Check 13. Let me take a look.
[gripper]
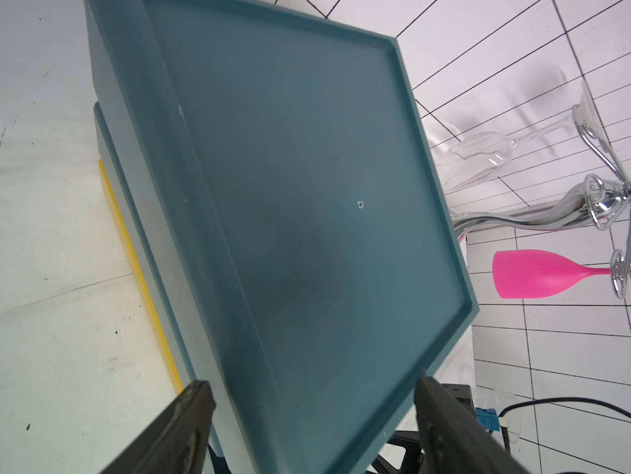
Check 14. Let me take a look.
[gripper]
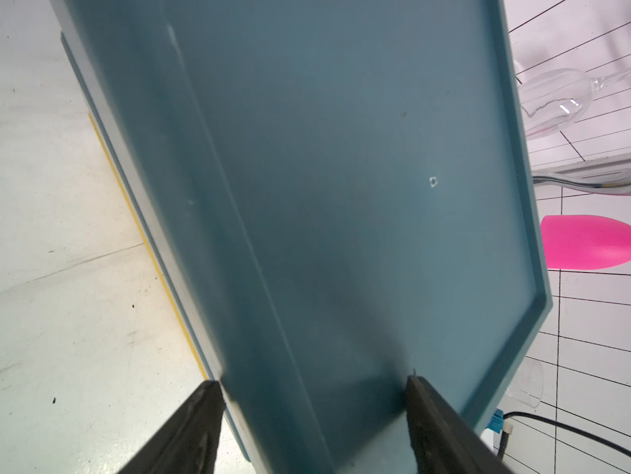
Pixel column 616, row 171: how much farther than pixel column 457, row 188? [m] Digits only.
0.416
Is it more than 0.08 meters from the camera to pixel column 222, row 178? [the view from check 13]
yes
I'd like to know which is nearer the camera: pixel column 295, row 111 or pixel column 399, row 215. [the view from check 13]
pixel column 295, row 111
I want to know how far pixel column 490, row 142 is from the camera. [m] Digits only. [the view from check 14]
0.135
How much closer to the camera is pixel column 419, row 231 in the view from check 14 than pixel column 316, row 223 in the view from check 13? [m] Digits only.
0.022
